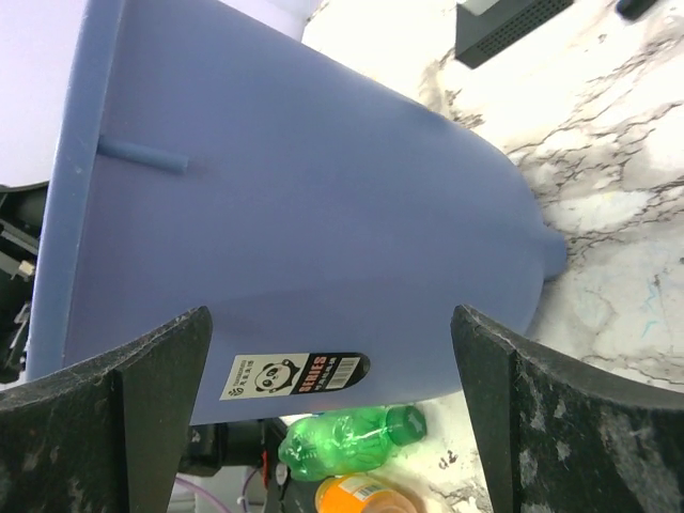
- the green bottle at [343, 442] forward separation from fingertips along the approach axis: 3.4 cm.
